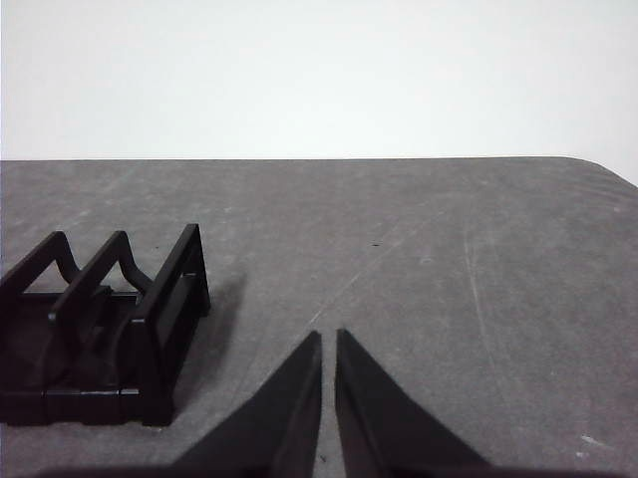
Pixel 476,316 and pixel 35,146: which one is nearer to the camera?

pixel 476,316

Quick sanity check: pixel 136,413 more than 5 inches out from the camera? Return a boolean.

True

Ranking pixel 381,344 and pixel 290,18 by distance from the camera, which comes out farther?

pixel 290,18

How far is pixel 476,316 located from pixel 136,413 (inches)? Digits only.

10.1

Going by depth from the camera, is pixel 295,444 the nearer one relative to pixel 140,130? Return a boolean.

True

